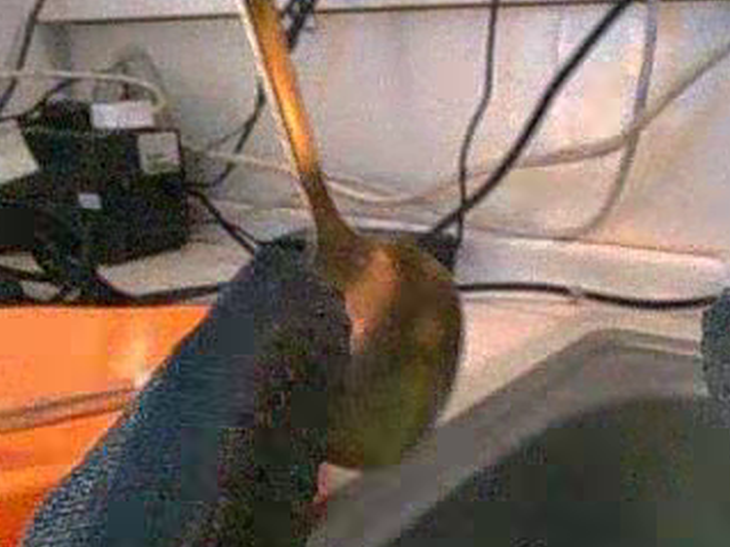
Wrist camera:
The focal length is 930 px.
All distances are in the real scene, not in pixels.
(1) Please give distance of point <406, 522> from point <516, 131>.
Solution: 13.5 inches
(2) Where along the depth axis is point <225, 200>, counting from the camera?
Solution: 32.9 inches
(3) Order point <516, 131> and point <104, 465> by distance to the camera: which is closest?
Solution: Point <104, 465>
(4) Would you say point <14, 28> or point <406, 522> is farther from the camera?
Solution: Point <14, 28>
